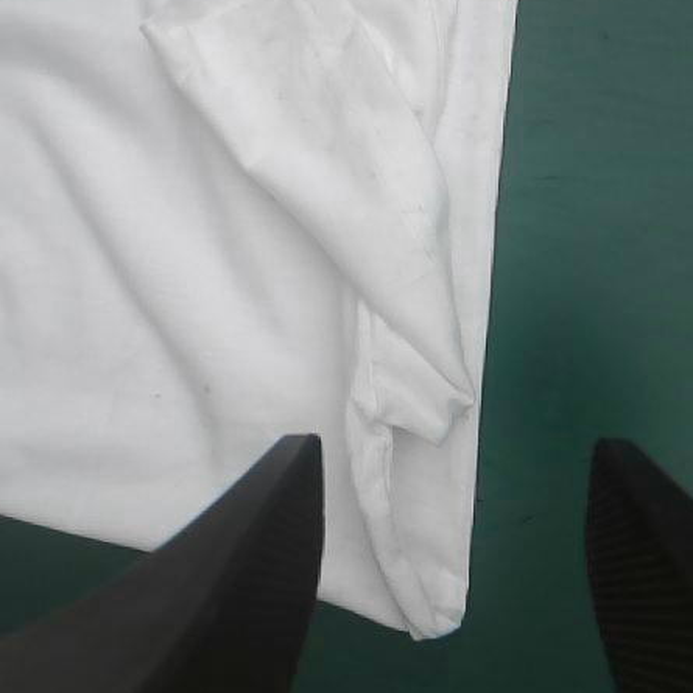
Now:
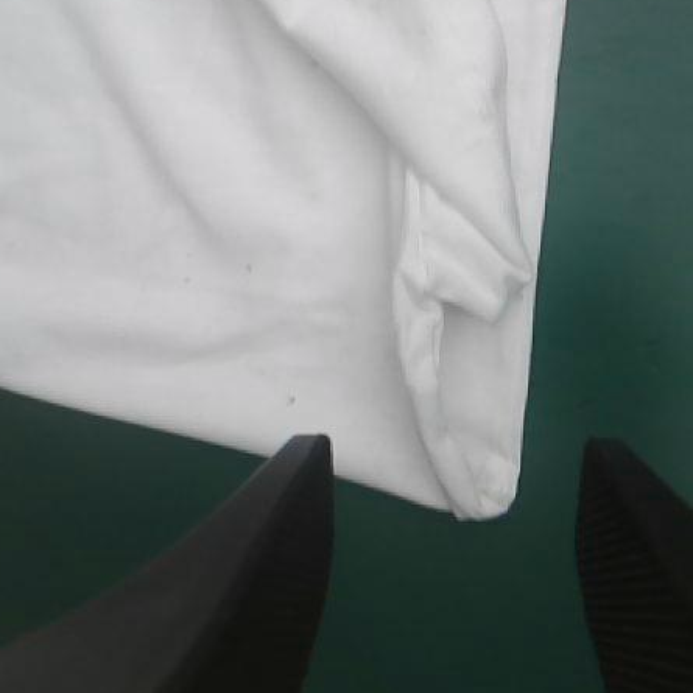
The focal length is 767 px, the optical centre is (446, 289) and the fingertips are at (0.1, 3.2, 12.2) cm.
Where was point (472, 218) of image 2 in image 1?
[418, 347]
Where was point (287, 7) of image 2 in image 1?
[247, 149]
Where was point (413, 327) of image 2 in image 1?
[365, 452]
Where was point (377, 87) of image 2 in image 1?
[330, 226]
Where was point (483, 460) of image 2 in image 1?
[434, 577]
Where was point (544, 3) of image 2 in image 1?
[482, 145]
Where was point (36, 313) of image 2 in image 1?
[9, 432]
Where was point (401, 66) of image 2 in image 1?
[352, 206]
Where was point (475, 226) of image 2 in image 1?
[421, 354]
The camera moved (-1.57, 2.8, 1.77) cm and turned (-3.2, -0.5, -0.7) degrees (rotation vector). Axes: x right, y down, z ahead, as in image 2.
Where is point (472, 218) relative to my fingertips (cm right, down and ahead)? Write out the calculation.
Same point in image 1: (418, 347)
Lens distortion: small
Without the rotation = (418, 347) rotated by (3.2, 0.5, 0.7) degrees = (424, 304)
Parallax in y = 304 - 218 = 86 px
Pixels from centre = 304 - 289 = 15 px
Depth = (focal length * move down - pixels from centre * move ahead) / parallax = (767 * 2.8 - 15 * 1.77) / 86 = (2147.6 - 26.55) / 86 = 2121.05 / 86 = 24.7 cm
Right of the camera = (x - centre x) * depth / focal length = (472 - 446) * 24.7 / 767 = 0.8 cm
Down from the camera = (y - centre y) * depth / focal length = (218 - 289) * 24.7 / 767 = -2.3 cm
Offset = (right, down, depth) - fingertips = (0.8, -2.3, 24.7) - (0.1, 3.2, 12.2) = (0.7, -5.5, 12.5) cm
Would the fingertips close on that exact spot? no
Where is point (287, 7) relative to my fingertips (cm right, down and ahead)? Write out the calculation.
Same point in image 1: (247, 149)
Lens distortion: small
Without the rotation = (247, 149) rotated by (3.2, 0.5, 0.7) degrees = (254, 102)
Parallax in y = 102 - 7 = 95 px
Pixels from centre = 102 - 289 = -187 px
Depth = (focal length * move down - pixels from centre * move ahead) / parallax = (767 * 2.8 - (-187) * 1.77) / 95 = (2147.6 - (-330.99)) / 95 = 2478.59 / 95 = 26.1 cm
Right of the camera = (x - centre x) * depth / focal length = (287 - 446) * 26.1 / 767 = -5.4 cm
Down from the camera = (y - centre y) * depth / focal length = (7 - 289) * 26.1 / 767 = -9.6 cm
Offset = (right, down, depth) - fingertips = (-5.4, -9.6, 26.1) - (0.1, 3.2, 12.2) = (-5.5, -12.8, 13.9) cm
Would the fingertips close on that exact spot? no
